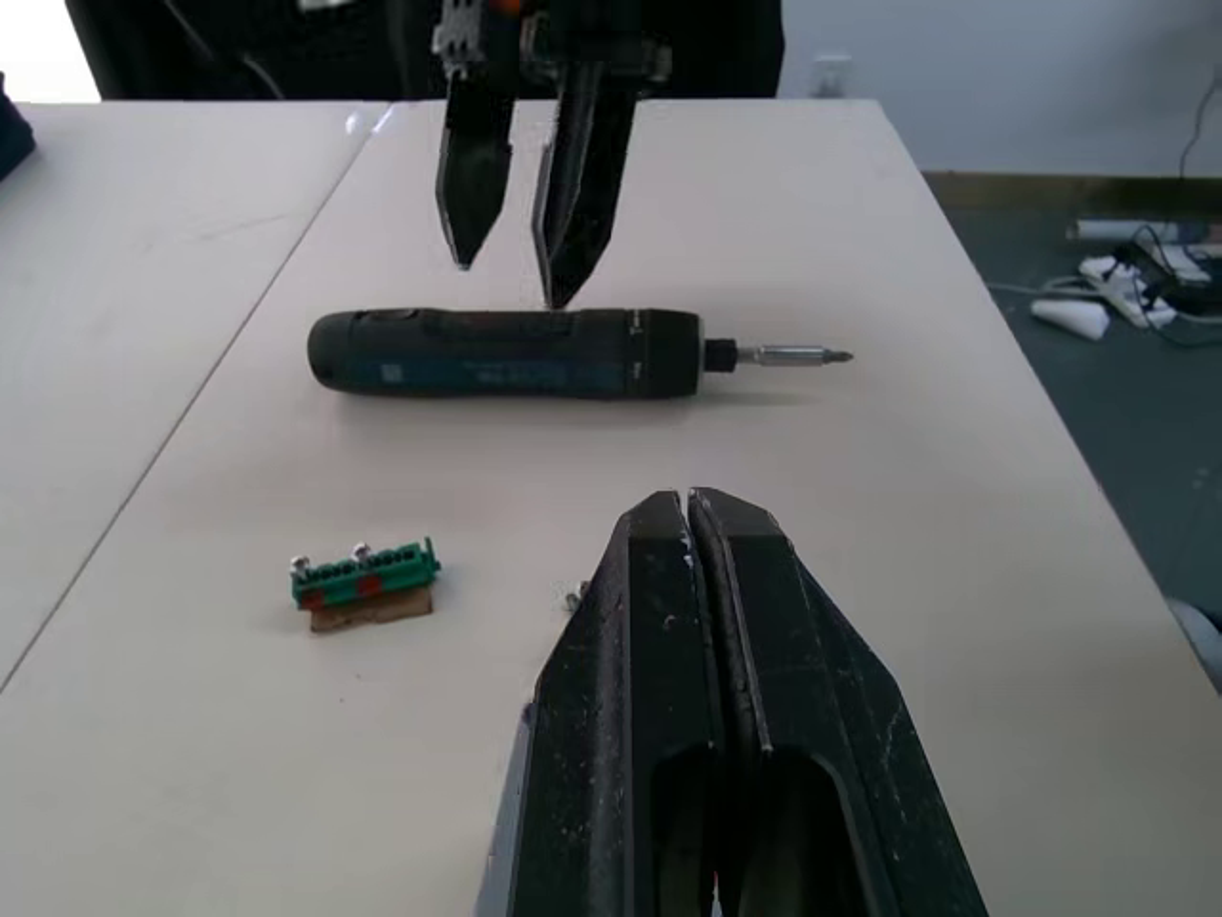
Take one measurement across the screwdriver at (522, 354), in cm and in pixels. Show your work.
True size: about 24.3 cm
Edges: (310, 354), (850, 354)
Size in pixels = 850 - 310 = 540 px
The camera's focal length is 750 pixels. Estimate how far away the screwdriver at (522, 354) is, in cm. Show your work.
Distance from the camera = focal length * true size / size in pixels = 750 * 24.3 / 540 = 33.8 cm
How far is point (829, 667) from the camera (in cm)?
6.5
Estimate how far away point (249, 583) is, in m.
0.27
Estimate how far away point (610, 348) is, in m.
0.31
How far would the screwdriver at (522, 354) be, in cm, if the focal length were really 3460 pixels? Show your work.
Distance from the camera = focal length * true size / size in pixels = 3460 * 24.3 / 540 = 155.7 cm
